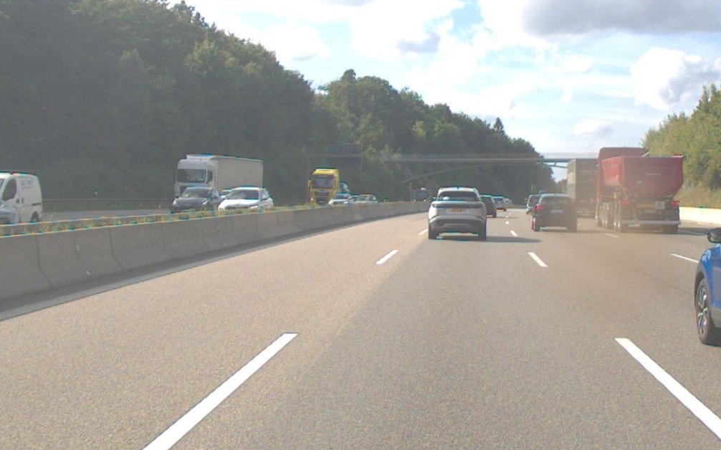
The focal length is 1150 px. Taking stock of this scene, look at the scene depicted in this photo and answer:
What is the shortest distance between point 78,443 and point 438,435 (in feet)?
7.19

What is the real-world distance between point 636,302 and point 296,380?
312 inches

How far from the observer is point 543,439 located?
23.7ft

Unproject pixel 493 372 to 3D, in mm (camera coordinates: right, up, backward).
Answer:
(1125, -1189, -9741)

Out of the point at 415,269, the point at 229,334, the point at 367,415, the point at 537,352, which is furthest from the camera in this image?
the point at 415,269

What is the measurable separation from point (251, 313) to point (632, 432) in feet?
25.7

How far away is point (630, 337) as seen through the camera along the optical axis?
12.1 metres

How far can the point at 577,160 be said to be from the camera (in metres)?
77.2

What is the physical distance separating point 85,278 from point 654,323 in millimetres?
9566

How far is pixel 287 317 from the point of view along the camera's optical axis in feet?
46.2

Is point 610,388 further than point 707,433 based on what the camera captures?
Yes

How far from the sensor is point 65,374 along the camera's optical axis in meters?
9.78

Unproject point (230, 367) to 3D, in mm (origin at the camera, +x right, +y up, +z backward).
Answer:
(-1118, -1175, -10191)

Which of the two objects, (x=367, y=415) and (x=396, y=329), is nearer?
(x=367, y=415)

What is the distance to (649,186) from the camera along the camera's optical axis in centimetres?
4420

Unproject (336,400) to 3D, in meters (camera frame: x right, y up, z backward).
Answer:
(-0.17, -1.23, -8.60)

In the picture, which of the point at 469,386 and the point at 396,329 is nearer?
the point at 469,386

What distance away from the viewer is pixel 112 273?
2025 centimetres

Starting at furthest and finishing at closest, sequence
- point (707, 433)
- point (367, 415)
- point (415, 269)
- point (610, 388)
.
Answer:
point (415, 269)
point (610, 388)
point (367, 415)
point (707, 433)

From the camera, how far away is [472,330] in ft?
42.6

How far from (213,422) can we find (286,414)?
0.55m

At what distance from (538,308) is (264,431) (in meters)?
8.21

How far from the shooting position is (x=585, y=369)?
33.0ft
